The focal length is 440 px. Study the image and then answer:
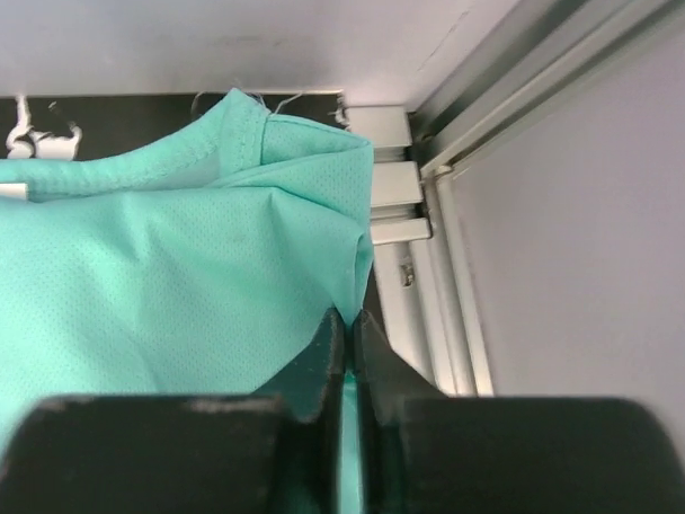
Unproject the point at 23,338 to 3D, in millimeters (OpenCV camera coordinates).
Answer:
(-97, 25, 135)

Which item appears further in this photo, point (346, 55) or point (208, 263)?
point (346, 55)

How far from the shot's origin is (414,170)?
0.693 ft

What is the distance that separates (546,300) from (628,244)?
0.046 metres

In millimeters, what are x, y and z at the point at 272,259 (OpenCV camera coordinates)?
(-24, 1, 151)

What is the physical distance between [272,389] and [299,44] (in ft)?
0.437

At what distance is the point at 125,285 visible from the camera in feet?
0.468

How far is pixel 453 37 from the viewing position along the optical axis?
0.177m

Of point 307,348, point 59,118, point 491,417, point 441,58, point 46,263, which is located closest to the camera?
point 491,417

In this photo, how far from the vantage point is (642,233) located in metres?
0.145

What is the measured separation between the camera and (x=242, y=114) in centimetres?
15.7

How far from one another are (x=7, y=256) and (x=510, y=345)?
0.653 feet

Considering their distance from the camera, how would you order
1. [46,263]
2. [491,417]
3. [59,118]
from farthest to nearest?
[59,118] > [46,263] > [491,417]

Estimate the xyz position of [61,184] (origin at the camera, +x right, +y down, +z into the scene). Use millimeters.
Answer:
(-96, -25, 152)

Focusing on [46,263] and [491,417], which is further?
[46,263]

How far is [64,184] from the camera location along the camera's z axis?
0.153 metres

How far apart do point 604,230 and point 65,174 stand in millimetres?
192

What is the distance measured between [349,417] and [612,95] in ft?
0.451

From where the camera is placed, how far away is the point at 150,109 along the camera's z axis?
0.579 feet

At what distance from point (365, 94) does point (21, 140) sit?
137mm

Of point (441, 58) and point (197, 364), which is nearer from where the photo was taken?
point (197, 364)

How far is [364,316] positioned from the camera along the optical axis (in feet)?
0.447

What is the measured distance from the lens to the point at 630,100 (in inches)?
5.63
